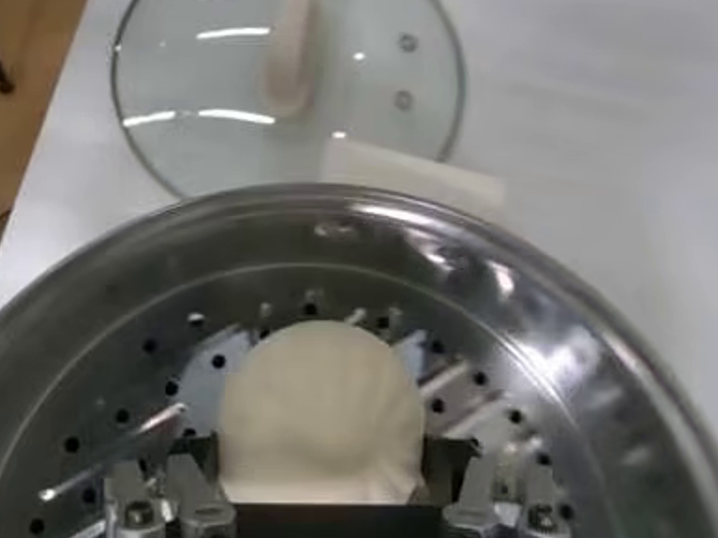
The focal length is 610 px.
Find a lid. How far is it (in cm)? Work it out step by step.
Location: (387, 51)
Opposite edges: (108, 87), (458, 37)
Apparent span = √((458 − 108)² + (87 − 37)²) = 354 px
Physical span ≈ 29.2 cm
Distance from the camera = focal length × physical span / apparent span = 610 × 29.2 / 354 = 50.3 cm
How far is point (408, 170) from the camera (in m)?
0.258
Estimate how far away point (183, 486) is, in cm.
16.5
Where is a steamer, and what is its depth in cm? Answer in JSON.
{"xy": [583, 423], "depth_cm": 23.7}
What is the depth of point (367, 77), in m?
0.497
